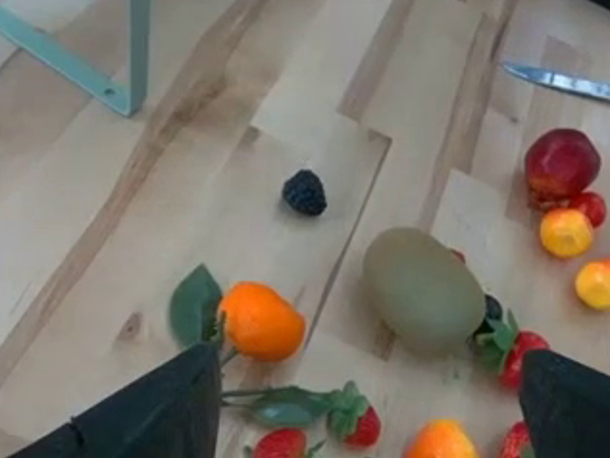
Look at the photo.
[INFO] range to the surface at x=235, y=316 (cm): 28.5
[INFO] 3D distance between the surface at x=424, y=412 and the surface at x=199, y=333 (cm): 12.3
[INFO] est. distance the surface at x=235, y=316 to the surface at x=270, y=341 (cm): 2.0
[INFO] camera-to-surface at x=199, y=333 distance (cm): 30.8
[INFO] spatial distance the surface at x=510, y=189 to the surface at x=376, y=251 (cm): 14.0
